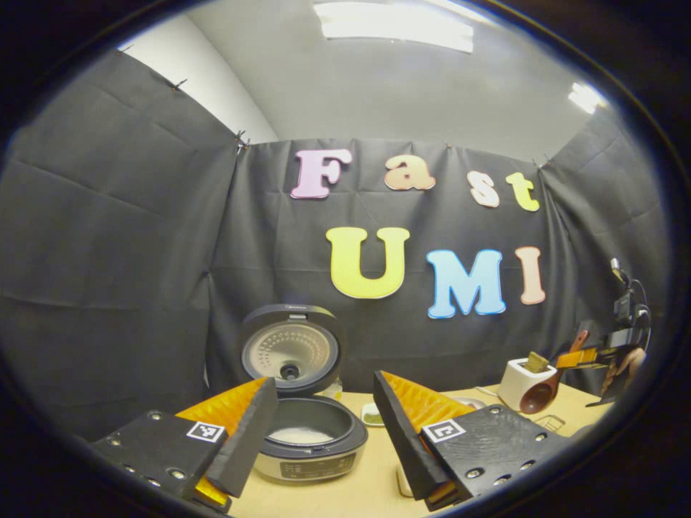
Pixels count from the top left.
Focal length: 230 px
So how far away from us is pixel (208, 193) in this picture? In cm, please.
96.7 centimeters
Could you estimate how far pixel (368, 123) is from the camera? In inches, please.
97.0 inches
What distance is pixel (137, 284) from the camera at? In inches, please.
22.3 inches
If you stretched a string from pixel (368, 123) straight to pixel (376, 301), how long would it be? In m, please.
2.665 meters
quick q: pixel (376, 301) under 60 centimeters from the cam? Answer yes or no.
no
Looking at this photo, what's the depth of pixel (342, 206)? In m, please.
1.052 meters
